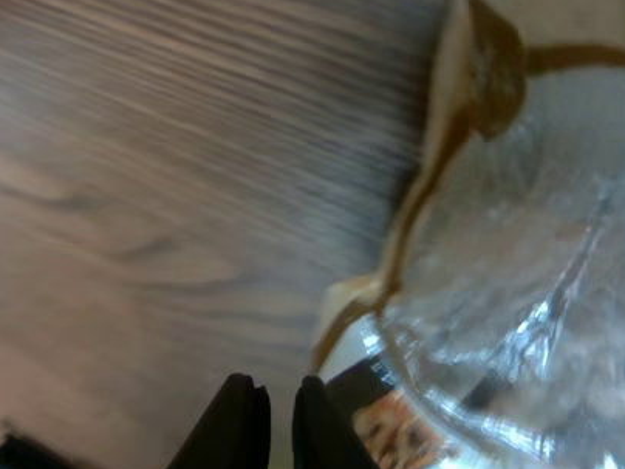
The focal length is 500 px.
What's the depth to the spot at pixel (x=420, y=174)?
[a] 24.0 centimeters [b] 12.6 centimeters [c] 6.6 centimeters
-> b
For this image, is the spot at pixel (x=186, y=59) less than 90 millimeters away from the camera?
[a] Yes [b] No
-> b
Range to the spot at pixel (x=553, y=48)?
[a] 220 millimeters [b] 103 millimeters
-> b
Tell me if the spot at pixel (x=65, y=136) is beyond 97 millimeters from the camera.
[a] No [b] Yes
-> b
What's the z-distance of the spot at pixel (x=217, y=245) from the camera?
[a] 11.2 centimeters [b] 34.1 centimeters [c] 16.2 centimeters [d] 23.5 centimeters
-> c
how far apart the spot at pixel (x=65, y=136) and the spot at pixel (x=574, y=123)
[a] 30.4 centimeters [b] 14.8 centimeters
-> b
